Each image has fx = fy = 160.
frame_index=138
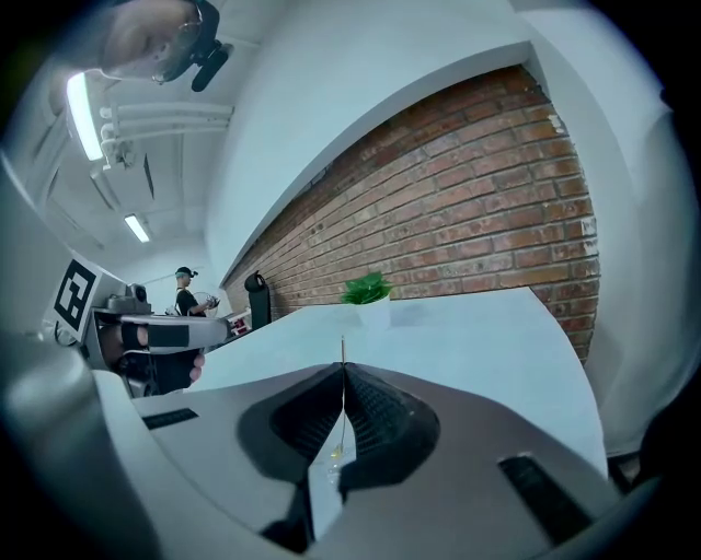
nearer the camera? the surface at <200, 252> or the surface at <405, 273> The surface at <405, 273>.
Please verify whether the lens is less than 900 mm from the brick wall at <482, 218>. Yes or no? Yes.
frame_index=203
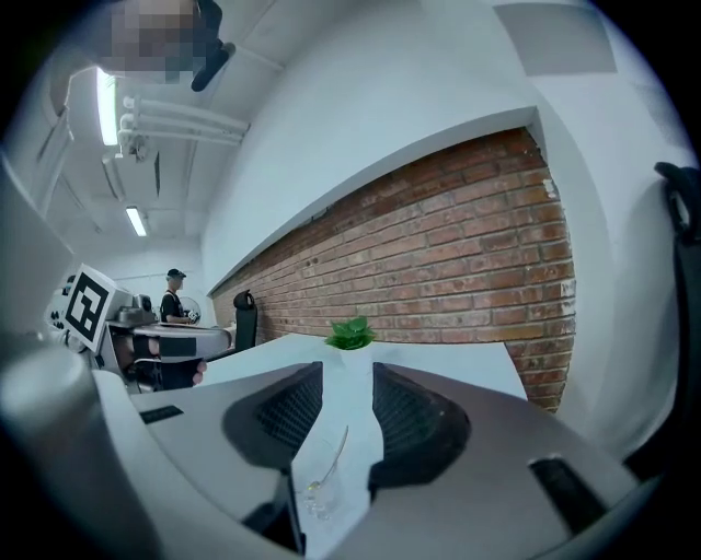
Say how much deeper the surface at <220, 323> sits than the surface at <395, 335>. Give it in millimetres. 2348 mm.
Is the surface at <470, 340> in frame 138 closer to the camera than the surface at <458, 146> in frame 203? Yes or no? Yes.
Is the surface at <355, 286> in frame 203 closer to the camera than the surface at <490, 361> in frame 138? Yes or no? No.
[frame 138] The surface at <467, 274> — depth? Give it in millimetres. 475 mm.
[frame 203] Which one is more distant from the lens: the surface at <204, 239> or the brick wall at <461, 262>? The surface at <204, 239>.
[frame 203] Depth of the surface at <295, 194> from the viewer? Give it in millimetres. 743 mm.
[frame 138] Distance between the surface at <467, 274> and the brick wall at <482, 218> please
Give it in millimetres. 185 mm.
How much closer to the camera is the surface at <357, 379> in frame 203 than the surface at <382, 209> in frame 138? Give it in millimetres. 158 mm.
